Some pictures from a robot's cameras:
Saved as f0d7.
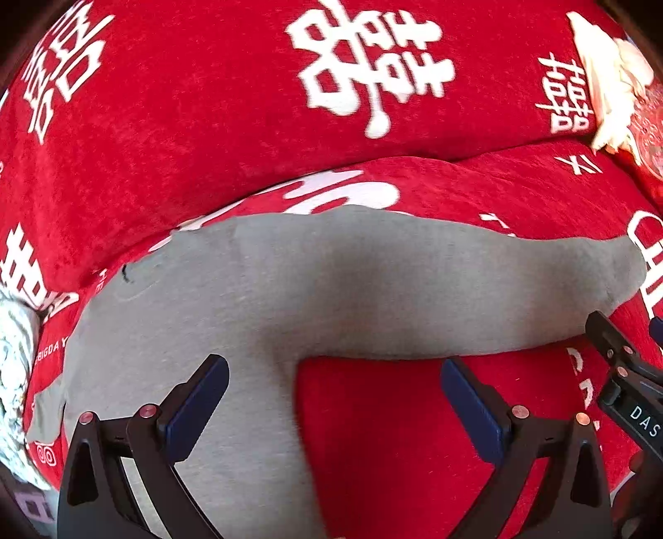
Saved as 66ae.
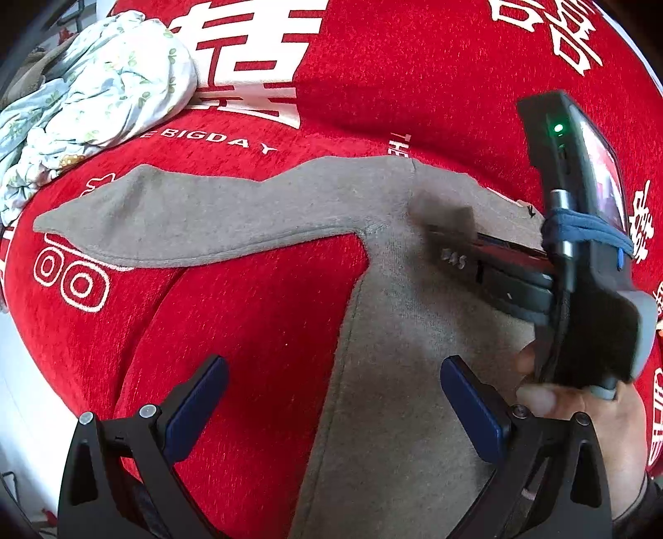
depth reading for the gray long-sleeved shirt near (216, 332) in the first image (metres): 0.21
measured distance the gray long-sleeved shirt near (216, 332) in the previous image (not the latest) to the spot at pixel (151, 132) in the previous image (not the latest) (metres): 0.24
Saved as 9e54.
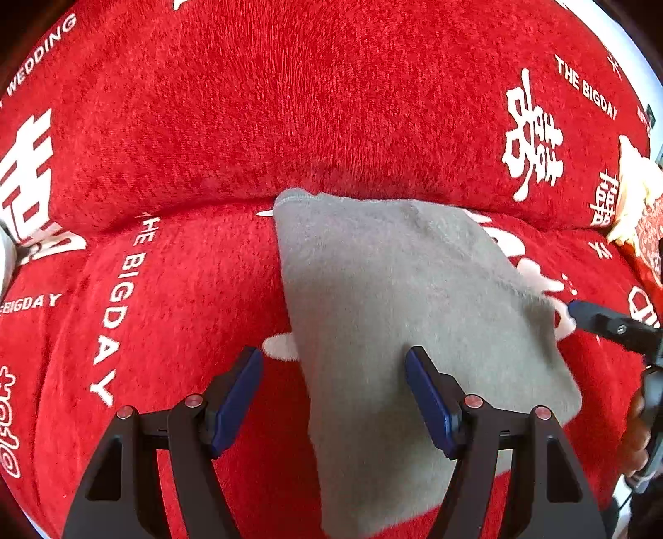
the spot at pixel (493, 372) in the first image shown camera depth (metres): 0.15
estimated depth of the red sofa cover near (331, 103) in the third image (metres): 0.20
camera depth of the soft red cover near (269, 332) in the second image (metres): 0.16
